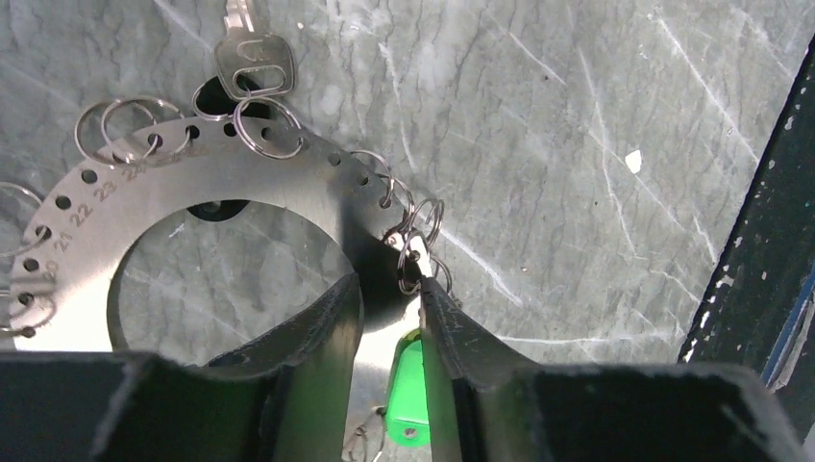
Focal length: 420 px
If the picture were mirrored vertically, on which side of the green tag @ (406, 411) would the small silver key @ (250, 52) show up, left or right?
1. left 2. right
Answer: 1
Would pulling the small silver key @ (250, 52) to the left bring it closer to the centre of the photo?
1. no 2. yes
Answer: 1
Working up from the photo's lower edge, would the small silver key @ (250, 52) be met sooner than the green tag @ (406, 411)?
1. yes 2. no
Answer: 2
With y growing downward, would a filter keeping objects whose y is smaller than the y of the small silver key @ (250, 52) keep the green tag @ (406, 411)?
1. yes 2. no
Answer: 2
